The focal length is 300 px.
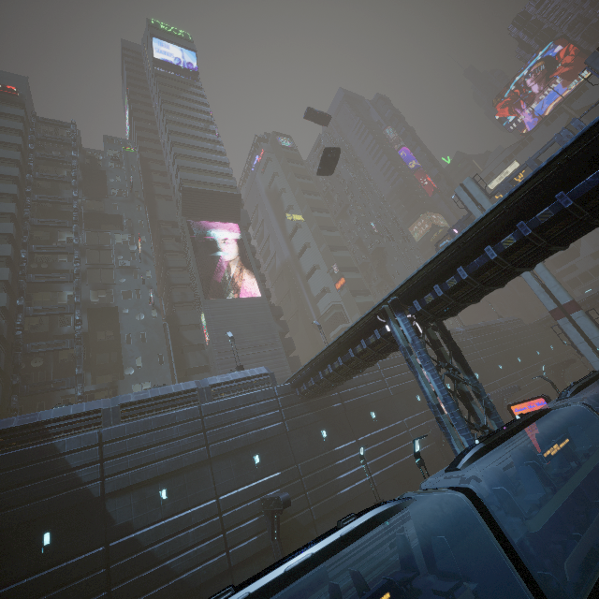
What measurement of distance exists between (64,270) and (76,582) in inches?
1237

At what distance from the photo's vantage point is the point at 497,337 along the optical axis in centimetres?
4425

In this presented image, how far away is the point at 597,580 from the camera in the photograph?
6.75 m

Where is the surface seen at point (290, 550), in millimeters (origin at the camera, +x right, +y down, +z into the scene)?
(-578, 16322, 19453)

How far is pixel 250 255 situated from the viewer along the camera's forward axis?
1849 inches

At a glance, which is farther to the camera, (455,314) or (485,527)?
(455,314)

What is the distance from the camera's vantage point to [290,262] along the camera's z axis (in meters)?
73.8

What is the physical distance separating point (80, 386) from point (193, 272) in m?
18.9

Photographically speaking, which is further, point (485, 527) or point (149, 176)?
point (149, 176)

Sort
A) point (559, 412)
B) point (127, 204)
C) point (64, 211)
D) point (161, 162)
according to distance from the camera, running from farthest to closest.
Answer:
point (161, 162) > point (127, 204) > point (64, 211) > point (559, 412)

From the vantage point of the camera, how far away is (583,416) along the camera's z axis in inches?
448

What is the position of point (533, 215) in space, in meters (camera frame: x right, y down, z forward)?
(8.48, -3.03, 10.83)

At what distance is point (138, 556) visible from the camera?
1619 centimetres

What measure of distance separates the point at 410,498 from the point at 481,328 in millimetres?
45012

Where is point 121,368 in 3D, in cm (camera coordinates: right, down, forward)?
(-2151, 830, 3612)

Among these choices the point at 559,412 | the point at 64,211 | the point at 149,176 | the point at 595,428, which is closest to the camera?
the point at 595,428

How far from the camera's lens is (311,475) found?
73.2ft

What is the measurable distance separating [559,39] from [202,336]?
4517 inches

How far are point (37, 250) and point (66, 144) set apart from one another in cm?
2003

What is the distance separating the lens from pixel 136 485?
704 inches

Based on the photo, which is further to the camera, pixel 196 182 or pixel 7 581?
pixel 196 182

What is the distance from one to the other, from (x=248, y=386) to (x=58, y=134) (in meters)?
50.3

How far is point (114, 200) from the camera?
4325cm
